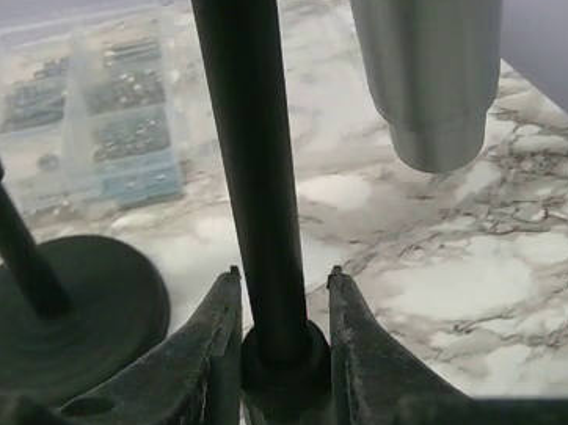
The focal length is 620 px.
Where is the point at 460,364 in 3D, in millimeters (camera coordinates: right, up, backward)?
(86, -74, -294)

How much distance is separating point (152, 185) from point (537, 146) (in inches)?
9.79

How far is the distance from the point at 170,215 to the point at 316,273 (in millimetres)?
102

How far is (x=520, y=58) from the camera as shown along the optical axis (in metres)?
0.479

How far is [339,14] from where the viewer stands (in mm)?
530

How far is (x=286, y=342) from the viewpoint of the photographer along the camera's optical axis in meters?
0.129

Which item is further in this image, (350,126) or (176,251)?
(350,126)

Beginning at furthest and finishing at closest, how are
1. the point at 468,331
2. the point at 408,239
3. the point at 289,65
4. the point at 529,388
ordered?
1. the point at 289,65
2. the point at 408,239
3. the point at 468,331
4. the point at 529,388

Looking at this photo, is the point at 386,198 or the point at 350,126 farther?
the point at 350,126

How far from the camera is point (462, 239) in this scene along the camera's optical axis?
1.141ft

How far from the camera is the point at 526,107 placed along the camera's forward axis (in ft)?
1.391

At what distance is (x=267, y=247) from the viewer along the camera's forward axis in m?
0.112

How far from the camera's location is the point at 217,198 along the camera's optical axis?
1.276ft

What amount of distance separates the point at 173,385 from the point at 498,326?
0.837 feet

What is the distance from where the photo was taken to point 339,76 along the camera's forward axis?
0.468 metres

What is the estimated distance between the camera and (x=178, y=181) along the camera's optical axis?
39.1cm

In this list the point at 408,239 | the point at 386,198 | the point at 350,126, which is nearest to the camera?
the point at 408,239

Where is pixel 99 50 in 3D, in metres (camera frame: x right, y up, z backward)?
(-0.151, 0.133, -0.515)

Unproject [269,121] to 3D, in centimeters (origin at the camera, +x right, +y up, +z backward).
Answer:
(-0.2, 1.4, -9.6)

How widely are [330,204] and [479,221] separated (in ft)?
0.292

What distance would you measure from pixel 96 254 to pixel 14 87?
7.94 inches

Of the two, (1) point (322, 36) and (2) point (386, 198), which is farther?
(1) point (322, 36)

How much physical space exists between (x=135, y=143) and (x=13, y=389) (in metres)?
0.180
